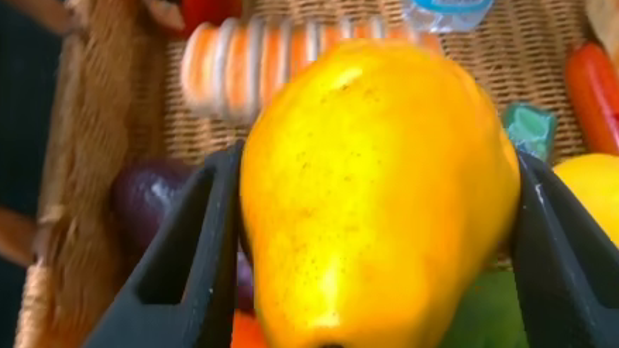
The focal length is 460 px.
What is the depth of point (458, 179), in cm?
9.4
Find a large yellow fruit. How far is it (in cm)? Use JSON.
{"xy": [378, 178], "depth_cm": 8.6}
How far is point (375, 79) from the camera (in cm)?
9.7
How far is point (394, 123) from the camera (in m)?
0.091
